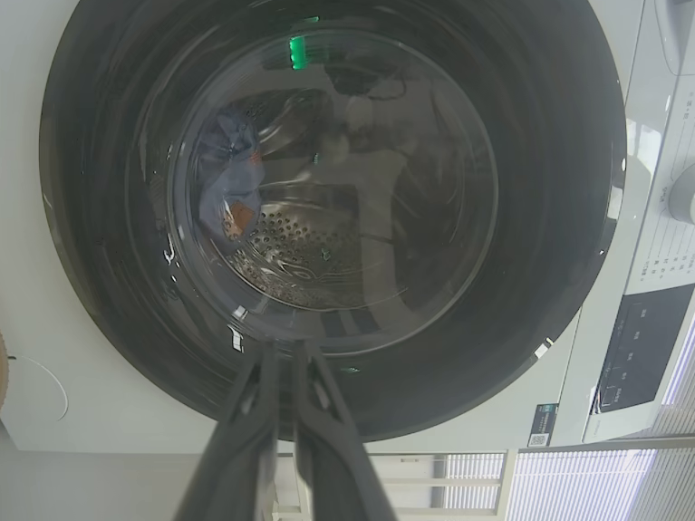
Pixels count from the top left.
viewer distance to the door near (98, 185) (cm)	32.7
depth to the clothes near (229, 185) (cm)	42.0
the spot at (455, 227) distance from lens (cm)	40.4
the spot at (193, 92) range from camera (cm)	33.5
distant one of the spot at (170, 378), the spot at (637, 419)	spot at (637, 419)
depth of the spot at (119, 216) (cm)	33.8
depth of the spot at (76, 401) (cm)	45.4
